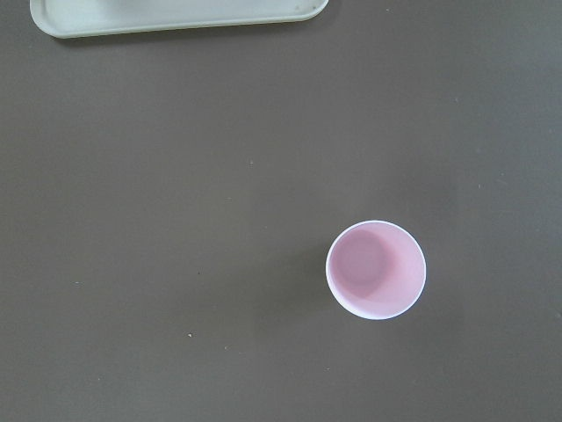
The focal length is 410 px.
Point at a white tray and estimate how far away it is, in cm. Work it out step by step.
Location: (176, 13)
Edge pixels: (32, 19), (307, 19)
Size in pixels = 307 - 32 = 275 px
Physical size ≈ 27.6 cm
Distance = focal length × physical size / size in pixels = 410 × 27.6 / 275 = 41.1 cm
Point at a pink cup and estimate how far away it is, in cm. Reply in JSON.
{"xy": [377, 268], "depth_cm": 39.3}
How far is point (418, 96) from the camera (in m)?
0.400
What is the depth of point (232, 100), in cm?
40.7
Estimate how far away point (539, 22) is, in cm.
39.7
